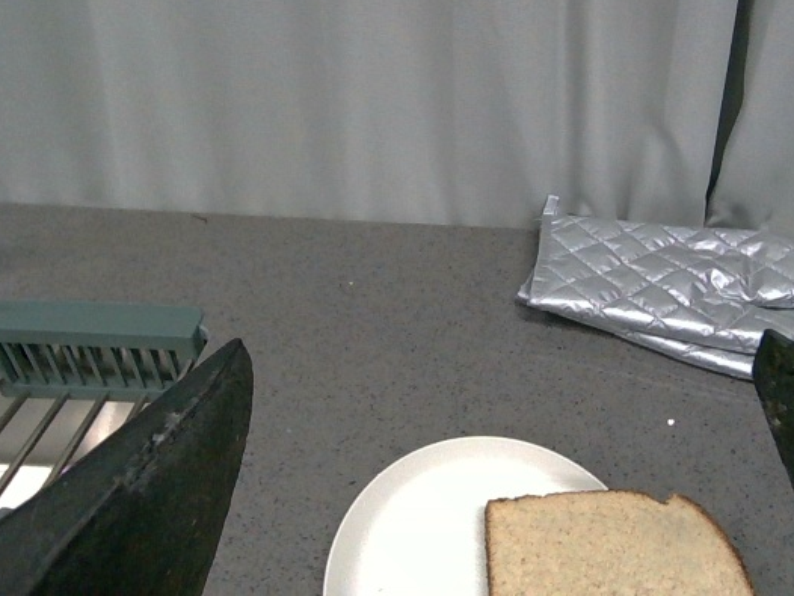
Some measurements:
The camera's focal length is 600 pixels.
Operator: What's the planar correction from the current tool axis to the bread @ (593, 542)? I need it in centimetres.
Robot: Right: 7.7 centimetres; down: 24.8 centimetres.
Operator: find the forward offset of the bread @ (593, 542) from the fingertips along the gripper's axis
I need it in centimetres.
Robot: 12.9 centimetres.
